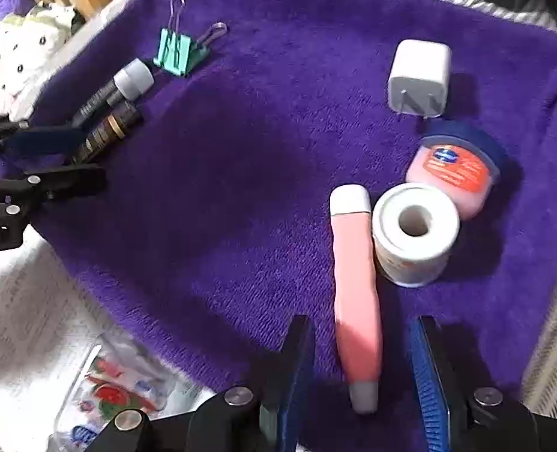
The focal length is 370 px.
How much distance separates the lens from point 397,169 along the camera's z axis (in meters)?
0.156

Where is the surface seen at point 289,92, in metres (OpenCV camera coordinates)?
(0.004, -0.073, 0.195)

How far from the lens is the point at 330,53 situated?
0.655 feet

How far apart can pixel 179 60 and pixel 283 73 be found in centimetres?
7.7

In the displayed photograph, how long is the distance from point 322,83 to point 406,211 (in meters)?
0.107

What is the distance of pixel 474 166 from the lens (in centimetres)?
12.6

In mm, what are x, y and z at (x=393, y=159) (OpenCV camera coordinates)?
(51, -31, 159)

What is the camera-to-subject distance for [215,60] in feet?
0.745

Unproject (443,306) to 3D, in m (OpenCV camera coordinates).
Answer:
(0.062, 0.031, 0.127)

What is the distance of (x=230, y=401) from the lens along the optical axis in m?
0.079

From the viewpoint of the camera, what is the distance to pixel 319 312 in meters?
0.141

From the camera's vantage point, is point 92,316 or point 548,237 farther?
point 92,316

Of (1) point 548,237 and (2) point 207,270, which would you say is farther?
(2) point 207,270

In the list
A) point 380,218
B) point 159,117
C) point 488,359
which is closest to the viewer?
point 488,359

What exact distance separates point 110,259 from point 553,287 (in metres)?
0.198

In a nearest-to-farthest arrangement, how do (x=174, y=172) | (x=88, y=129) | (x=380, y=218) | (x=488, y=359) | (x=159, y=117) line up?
(x=488, y=359), (x=380, y=218), (x=174, y=172), (x=159, y=117), (x=88, y=129)

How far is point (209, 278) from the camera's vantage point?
0.161 metres

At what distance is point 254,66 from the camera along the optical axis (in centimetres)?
21.3

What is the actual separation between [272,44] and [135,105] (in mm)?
100

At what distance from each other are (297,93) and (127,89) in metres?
0.118

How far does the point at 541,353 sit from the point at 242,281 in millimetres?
127

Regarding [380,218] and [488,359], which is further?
[380,218]

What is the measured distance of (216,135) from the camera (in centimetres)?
19.6
